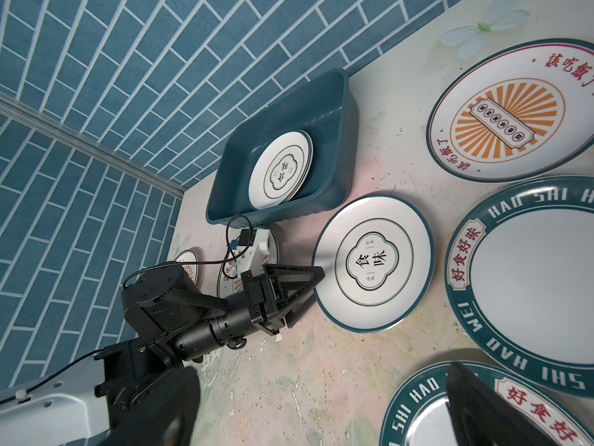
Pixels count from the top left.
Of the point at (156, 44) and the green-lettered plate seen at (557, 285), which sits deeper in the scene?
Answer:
the point at (156, 44)
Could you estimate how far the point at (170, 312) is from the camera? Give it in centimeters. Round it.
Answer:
27 centimeters
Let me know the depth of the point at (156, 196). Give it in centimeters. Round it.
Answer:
92 centimeters
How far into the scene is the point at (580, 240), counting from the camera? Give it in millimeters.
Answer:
211 millimeters
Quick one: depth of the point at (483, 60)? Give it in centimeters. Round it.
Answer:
33 centimeters
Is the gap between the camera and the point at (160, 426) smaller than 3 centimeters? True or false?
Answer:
false
